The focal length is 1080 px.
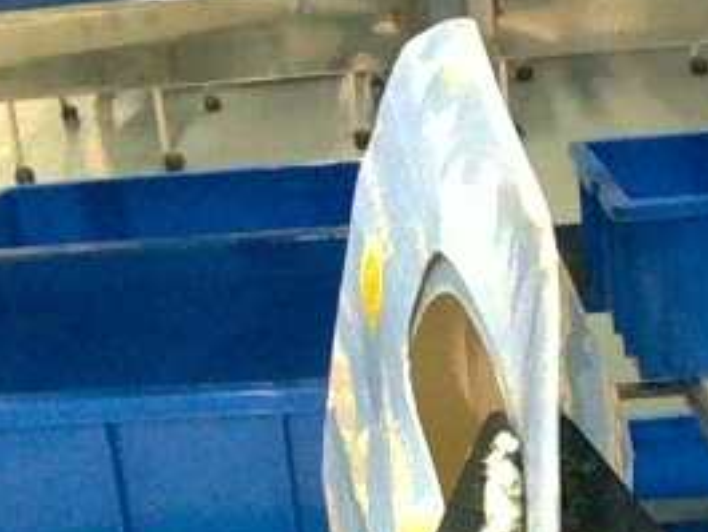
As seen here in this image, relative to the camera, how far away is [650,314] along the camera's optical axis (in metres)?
0.958

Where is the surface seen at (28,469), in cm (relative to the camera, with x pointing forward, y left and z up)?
(62.6, 18.4, -11.4)

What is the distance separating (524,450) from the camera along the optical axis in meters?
0.086

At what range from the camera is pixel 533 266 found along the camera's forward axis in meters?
0.101

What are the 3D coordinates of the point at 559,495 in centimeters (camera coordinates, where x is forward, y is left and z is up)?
(8.2, -1.6, -1.7)

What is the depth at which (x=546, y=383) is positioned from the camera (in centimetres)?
8.9

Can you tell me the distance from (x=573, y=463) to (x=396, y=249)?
0.070 metres

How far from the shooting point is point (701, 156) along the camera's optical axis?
1.199m

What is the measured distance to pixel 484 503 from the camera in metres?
0.081

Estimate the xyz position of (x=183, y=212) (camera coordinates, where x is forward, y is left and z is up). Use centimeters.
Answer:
(126.7, 19.9, 6.5)

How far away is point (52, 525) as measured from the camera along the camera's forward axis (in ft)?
2.094

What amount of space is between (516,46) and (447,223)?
0.323 meters

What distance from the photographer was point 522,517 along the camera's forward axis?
0.079 metres

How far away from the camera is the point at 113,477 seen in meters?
0.623

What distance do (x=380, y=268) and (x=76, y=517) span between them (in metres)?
0.522
